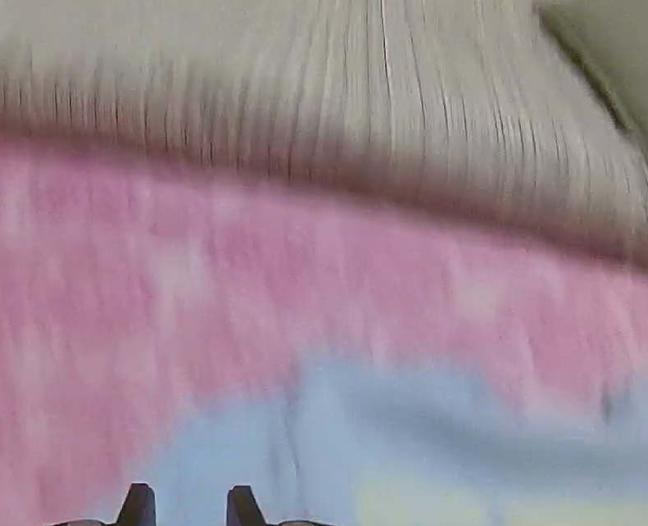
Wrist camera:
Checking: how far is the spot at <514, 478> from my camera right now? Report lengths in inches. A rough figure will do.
17 in.
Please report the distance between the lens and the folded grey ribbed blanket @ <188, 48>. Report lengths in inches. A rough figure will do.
22 in.
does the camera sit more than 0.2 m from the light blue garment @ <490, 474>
Yep.
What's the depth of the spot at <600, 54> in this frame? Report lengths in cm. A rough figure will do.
71 cm.
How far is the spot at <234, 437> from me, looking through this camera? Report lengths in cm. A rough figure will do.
41 cm.
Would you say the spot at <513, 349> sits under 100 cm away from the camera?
Yep.
